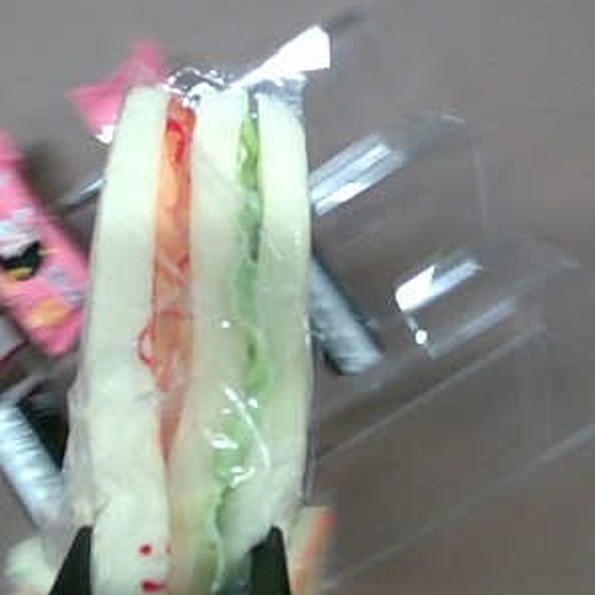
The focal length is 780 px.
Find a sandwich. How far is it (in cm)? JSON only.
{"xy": [191, 390], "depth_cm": 15.3}
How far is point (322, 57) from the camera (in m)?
0.48
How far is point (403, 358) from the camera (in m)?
0.51
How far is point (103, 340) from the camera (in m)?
0.16
